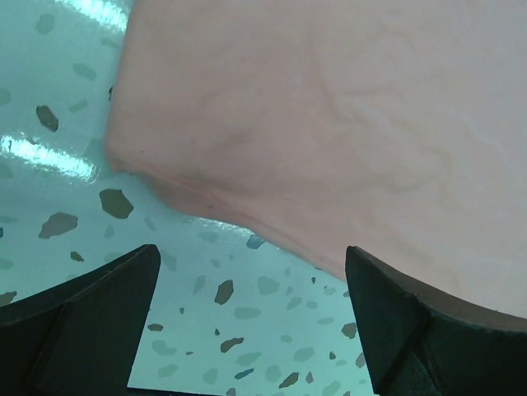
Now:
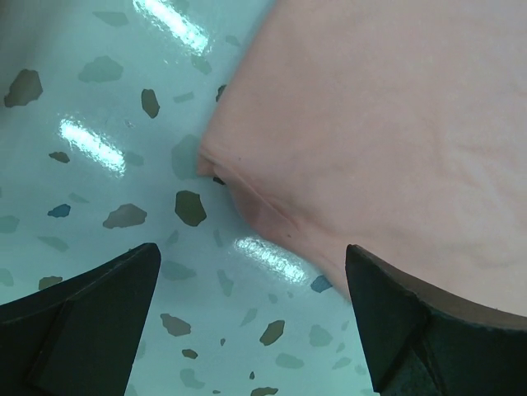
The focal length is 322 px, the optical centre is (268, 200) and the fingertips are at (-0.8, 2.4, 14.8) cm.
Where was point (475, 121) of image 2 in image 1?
[356, 67]
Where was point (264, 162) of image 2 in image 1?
[168, 149]
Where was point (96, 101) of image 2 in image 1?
out of view
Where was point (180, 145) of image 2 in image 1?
[88, 150]
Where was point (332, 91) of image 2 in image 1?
[214, 71]
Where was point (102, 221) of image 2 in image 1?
[37, 234]
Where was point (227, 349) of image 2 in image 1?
[188, 315]
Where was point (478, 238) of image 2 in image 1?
[384, 170]
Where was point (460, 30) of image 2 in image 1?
out of view
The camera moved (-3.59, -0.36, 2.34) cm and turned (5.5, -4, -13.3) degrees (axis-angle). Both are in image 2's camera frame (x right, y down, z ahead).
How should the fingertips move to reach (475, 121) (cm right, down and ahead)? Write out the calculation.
Match in image 1: (356, 67)
Lens distortion: small
Without the rotation = (356, 67) rotated by (-5.5, 4, 13.3) degrees = (402, 125)
Parallax in x = 402 − 475 = -73 px
Pixels from centre = 402 − 268 = 134 px
Depth = (focal length × move right − pixels from centre × move ahead) / parallax = (322 × (-3.59) − 134 × 2.34) / (-73) = (-1155.98 − 313.56) / (-73) = -1469.54 / (-73) = 20.1 cm
Right of the camera ≈ 13.1 cm
Down from the camera ≈ -5.0 cm
Offset = (right, down, depth) − fingertips = (13.1, -5.0, 20.1) − (-0.8, 2.4, 14.8) = (13.9, -7.4, 5.3) cm
Between the fingers? no
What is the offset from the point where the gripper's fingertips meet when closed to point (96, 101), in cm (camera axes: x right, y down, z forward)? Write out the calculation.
Match in image 1: out of view, so can't triangulate
Estimated depth ≈ 15.4 cm
Right of the camera = (x − centre x) × depth / focal length = (96 − 268) × 15.4 / 322 = -8.2 cm
Down from the camera = (y − centre y) × depth / focal length = (101 − 200) × 15.4 / 322 = -4.7 cm
Offset = (right, down, depth) − fingertips = (-8.2, -4.7, 15.4) − (-0.8, 2.4, 14.8) = (-7.4, -7.1, 0.6) cm
Between the fingers? no
